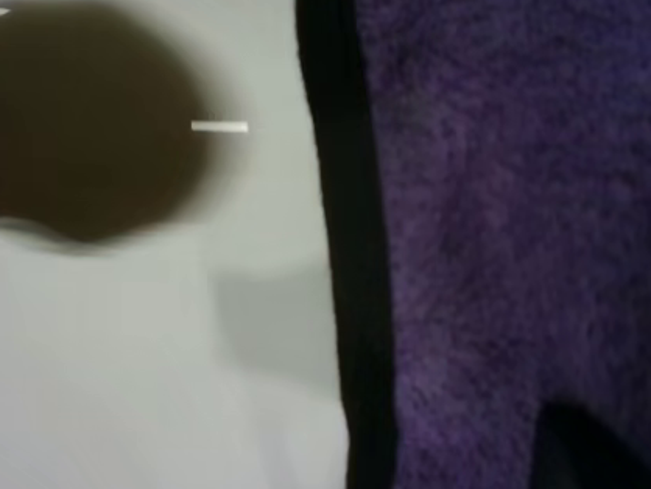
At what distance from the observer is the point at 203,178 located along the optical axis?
212mm

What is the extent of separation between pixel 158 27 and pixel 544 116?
119mm

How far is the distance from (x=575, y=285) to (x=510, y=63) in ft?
0.088

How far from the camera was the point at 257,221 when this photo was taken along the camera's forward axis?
0.214 meters

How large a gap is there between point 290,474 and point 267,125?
0.271 ft

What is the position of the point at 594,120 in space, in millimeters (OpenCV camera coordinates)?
(30, -14, 109)

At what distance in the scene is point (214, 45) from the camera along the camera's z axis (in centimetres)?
20.6

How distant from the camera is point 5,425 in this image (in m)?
0.227

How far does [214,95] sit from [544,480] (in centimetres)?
12.2

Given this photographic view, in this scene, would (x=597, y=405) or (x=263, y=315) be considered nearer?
(x=597, y=405)

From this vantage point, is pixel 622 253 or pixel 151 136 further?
pixel 151 136

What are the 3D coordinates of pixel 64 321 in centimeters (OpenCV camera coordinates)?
(-6.2, 1.8, 22.1)

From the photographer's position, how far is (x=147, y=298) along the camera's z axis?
0.219 meters

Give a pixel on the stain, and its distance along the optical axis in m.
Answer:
(63,122), 0.210 m

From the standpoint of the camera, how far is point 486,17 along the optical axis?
0.353 ft

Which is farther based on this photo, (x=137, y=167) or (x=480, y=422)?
(x=137, y=167)

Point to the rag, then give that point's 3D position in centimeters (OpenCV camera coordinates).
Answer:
(538, 145), at (2.4, -1.1, 11.1)

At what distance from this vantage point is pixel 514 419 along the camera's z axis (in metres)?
0.118

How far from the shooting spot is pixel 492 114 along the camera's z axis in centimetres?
11.0
